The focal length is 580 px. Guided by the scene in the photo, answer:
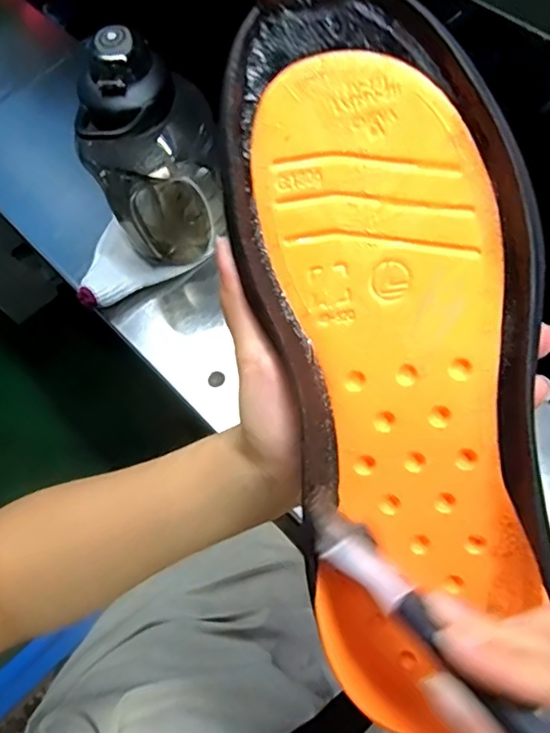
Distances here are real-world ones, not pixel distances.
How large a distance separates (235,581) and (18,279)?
0.946 meters

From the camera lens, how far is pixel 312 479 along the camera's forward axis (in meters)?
0.234

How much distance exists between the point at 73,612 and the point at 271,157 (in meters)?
0.248

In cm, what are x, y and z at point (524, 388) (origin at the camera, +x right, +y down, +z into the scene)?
(9.4, 0.8, 21.5)

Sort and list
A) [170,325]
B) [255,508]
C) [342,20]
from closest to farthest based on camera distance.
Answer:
[342,20] → [255,508] → [170,325]

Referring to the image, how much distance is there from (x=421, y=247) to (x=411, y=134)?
0.141 feet

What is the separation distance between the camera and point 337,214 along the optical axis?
23.4 centimetres

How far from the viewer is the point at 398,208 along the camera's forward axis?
22.9 centimetres

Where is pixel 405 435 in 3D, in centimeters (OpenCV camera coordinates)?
(5.4, 2.8, 23.5)

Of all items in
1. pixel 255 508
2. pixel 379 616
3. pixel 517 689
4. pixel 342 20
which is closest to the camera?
pixel 517 689

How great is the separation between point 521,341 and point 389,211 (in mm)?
72

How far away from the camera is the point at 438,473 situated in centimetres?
23.3

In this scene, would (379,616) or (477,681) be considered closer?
(477,681)

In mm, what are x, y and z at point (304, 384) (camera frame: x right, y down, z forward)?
(12, 7, 236)

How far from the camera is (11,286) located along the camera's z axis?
48.51 inches

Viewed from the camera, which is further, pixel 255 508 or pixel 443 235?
pixel 255 508

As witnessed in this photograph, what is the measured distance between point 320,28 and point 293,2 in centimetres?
1.3

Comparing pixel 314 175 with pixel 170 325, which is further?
pixel 170 325

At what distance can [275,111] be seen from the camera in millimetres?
227

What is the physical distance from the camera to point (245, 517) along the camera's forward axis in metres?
0.281

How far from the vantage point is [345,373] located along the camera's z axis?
0.240 m

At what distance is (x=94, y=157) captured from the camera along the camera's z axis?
1.738ft
